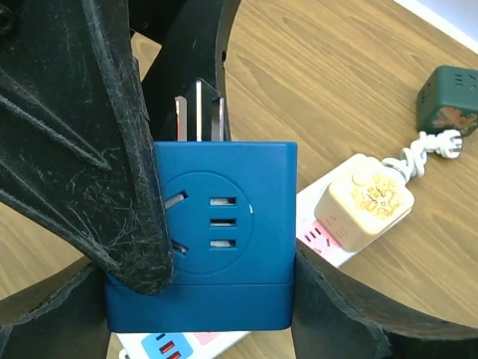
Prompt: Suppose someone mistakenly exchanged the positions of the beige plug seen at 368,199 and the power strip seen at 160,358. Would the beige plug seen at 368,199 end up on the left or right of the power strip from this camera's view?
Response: left

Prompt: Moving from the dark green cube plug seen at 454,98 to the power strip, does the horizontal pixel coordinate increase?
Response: no

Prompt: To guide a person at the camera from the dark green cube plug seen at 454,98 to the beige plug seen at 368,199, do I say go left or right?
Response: left

